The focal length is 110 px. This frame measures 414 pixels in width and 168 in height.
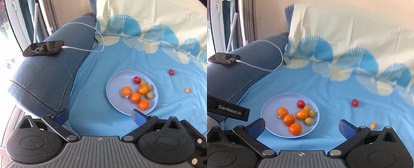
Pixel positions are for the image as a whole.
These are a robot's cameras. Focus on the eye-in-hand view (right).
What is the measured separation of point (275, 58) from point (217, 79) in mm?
374

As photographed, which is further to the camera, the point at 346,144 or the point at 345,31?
the point at 345,31

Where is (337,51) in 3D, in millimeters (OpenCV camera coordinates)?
(167, -204, 668)

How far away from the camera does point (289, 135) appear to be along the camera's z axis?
30.8 cm

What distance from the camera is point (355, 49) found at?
62.9 cm

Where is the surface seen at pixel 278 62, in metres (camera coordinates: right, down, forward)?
(-0.193, -0.132, 0.672)

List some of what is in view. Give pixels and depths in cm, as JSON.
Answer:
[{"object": "small yellow fruit", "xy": [373, 125], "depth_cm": 34.8}, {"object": "pale blue plate", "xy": [271, 106], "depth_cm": 38.7}, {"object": "red tomato", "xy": [300, 103], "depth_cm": 40.0}, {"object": "phone", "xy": [224, 58], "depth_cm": 35.5}]

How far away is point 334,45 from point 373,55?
0.254 m

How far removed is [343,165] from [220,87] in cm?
42.1

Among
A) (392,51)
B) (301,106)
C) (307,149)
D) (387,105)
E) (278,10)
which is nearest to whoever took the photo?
(307,149)

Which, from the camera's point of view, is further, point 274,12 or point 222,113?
point 274,12

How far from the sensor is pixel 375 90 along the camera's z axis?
55.9 cm

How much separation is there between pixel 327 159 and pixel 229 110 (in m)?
0.152

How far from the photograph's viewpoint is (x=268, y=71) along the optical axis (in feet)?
1.875

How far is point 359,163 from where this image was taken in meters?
0.043

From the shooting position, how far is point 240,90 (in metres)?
0.407

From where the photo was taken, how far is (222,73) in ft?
1.062

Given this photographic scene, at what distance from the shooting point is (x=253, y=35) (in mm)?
949
